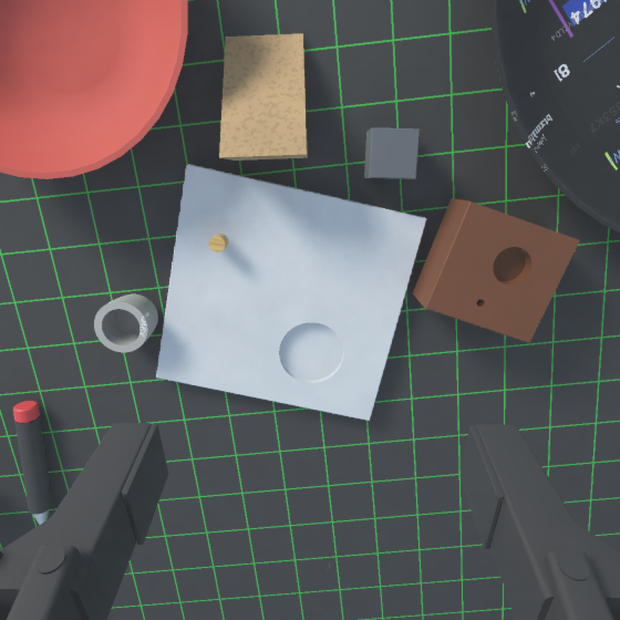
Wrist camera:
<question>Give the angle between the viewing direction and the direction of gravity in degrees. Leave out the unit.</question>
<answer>16</answer>
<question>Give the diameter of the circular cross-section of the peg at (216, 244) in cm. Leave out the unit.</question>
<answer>0.9</answer>
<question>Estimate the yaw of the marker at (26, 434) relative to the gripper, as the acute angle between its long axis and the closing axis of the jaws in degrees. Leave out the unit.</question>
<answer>88</answer>
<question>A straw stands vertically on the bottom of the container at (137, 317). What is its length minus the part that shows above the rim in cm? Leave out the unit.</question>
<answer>1.8</answer>
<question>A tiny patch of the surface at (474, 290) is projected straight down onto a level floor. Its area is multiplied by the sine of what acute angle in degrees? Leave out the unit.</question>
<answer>90</answer>
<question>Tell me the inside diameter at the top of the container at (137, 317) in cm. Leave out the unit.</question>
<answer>2.2</answer>
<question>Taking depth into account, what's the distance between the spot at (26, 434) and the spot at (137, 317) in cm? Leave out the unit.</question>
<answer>11.8</answer>
